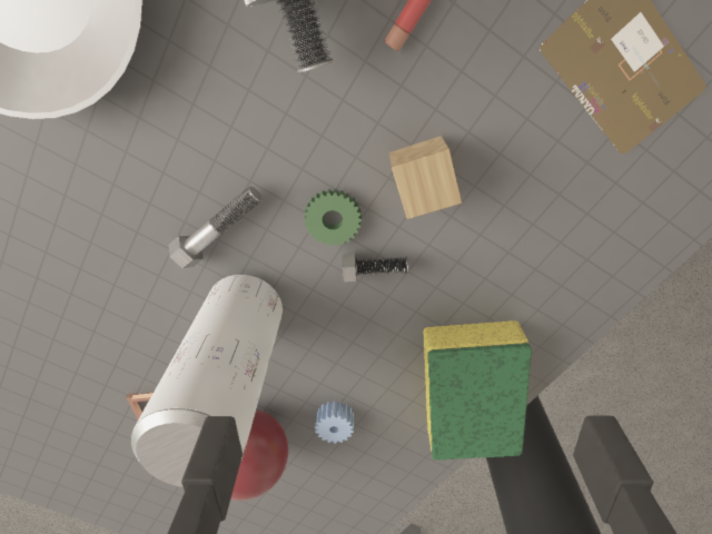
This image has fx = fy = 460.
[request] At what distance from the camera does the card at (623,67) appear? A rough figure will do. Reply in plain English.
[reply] Roughly 26 cm from the viewpoint.
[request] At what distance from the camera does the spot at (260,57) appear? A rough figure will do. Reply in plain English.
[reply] Roughly 26 cm from the viewpoint.
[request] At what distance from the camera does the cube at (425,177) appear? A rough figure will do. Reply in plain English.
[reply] Roughly 26 cm from the viewpoint.
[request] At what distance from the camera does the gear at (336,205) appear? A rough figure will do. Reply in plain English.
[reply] Roughly 29 cm from the viewpoint.
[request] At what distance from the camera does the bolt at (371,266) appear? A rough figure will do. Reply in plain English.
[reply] Roughly 31 cm from the viewpoint.
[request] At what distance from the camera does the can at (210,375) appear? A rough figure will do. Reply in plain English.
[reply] Roughly 23 cm from the viewpoint.
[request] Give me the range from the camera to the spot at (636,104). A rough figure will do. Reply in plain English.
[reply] Roughly 27 cm.
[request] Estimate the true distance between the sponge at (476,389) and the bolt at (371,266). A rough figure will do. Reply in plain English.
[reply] It comes to 12 cm.
